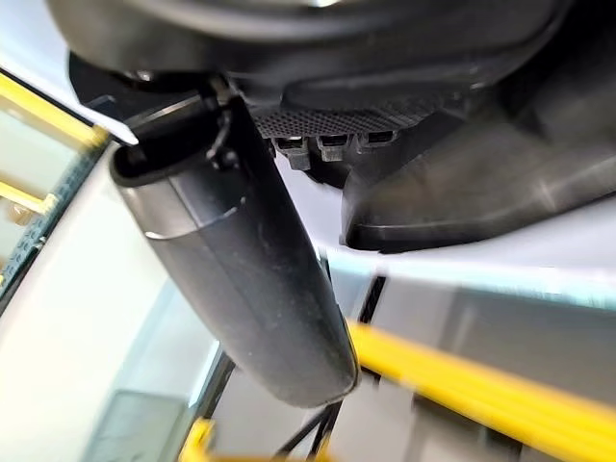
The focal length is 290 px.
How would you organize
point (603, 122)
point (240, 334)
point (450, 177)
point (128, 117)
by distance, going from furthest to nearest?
1. point (450, 177)
2. point (603, 122)
3. point (240, 334)
4. point (128, 117)

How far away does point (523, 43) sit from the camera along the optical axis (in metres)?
0.04

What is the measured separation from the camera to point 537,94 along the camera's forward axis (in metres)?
0.11

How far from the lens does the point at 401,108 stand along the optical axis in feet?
0.20

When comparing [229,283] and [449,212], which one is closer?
[229,283]

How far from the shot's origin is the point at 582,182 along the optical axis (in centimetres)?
11.4

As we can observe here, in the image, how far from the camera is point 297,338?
0.234 ft

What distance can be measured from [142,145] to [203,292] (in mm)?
29

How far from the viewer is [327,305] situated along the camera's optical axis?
2.95 inches

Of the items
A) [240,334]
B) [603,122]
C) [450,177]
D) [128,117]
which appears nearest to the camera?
[128,117]

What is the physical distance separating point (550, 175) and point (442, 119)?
49mm

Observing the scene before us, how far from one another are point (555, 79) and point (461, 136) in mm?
37

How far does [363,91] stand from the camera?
0.05m

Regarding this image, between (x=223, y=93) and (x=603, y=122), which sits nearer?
(x=223, y=93)

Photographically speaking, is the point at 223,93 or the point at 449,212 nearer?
the point at 223,93

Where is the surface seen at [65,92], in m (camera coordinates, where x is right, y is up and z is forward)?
(-0.146, 0.089, 0.174)

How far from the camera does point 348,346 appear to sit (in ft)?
0.29

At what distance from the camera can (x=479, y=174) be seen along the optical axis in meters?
0.13

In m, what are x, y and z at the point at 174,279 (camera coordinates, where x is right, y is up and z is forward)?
(-0.027, -0.008, 0.059)

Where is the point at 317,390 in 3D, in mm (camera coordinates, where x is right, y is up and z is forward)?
(3, -44, 85)

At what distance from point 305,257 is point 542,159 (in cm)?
11.4

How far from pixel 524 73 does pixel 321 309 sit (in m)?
0.12
